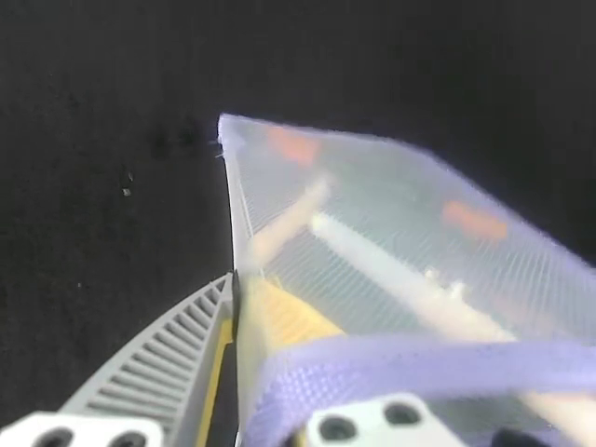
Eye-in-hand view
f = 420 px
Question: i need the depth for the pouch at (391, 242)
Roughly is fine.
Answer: Somewhere near 0.22 m.

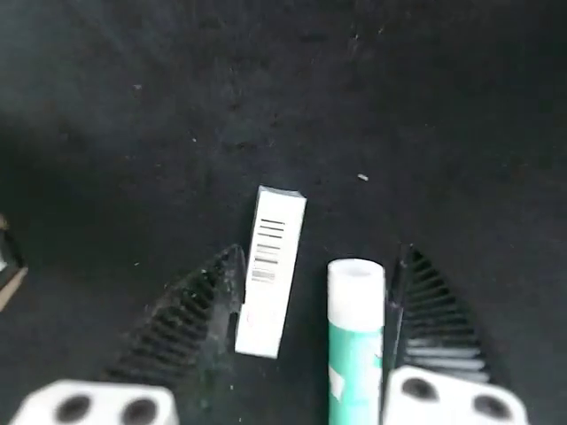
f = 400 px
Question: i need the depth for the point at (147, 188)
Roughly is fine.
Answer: Somewhere near 0.14 m.

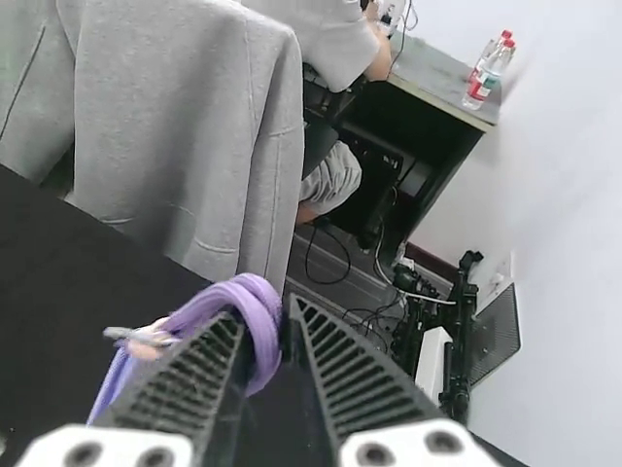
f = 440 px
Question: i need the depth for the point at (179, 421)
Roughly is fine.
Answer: Somewhere near 0.09 m.

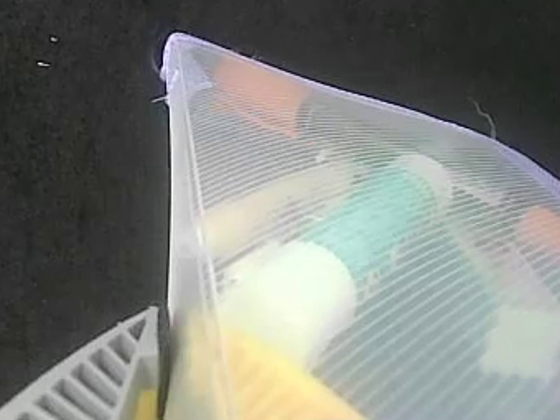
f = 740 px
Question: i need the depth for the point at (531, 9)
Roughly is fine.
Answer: Somewhere near 0.31 m.

